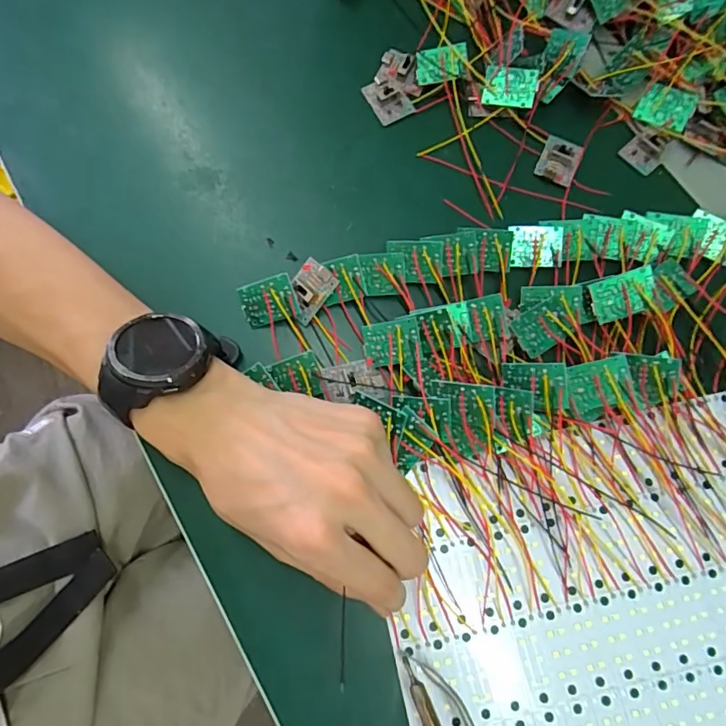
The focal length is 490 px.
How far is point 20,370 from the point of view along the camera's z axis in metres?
1.08

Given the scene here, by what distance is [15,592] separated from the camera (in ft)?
1.15

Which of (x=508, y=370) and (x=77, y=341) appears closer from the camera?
(x=77, y=341)

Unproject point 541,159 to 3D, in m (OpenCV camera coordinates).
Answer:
(0.125, -0.143, 0.343)

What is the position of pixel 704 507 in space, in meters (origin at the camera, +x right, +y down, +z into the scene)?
(0.199, 0.084, 0.285)

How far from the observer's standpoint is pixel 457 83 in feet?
1.16

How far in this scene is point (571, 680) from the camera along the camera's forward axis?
10.25 inches

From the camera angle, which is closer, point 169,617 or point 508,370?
point 508,370

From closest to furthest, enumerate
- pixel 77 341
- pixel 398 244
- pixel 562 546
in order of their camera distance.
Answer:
pixel 77 341 < pixel 562 546 < pixel 398 244

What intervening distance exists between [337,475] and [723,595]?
0.23 metres

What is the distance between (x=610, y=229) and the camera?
318 millimetres

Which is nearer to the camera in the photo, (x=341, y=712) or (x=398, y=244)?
(x=341, y=712)

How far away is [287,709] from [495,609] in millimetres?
122

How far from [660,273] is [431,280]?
144 mm

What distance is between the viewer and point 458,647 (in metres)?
0.26

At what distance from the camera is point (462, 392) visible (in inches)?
10.50

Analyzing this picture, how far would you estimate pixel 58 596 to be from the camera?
36.3 centimetres

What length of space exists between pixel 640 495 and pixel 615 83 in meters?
0.29

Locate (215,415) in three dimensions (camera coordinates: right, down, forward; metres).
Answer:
(-0.073, 0.026, 0.242)

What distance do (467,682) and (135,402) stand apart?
0.22 meters

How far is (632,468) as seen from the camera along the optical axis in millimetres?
290

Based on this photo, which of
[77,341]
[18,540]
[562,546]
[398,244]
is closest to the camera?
[77,341]
